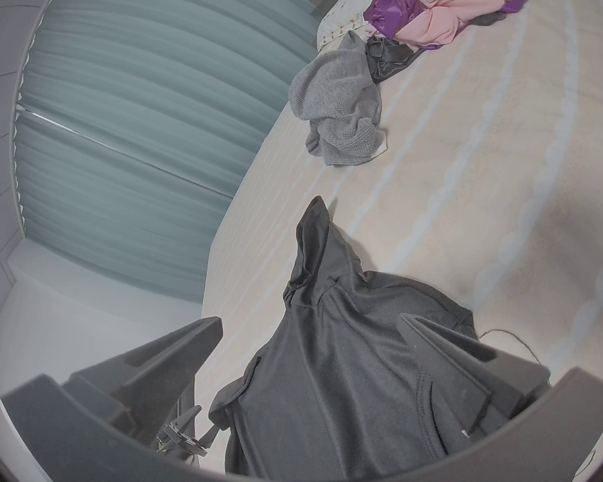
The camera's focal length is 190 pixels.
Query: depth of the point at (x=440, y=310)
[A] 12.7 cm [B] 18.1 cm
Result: [A] 12.7 cm
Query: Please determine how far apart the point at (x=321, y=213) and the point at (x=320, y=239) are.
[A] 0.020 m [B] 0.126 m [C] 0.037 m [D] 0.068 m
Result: [C] 0.037 m
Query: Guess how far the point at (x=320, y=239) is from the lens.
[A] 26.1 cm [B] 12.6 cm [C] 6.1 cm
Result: [A] 26.1 cm
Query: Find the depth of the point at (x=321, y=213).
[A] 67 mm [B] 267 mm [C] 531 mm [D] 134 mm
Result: [B] 267 mm
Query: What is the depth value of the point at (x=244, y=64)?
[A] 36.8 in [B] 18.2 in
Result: [A] 36.8 in
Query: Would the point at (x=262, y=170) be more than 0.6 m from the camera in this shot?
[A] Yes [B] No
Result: [A] Yes
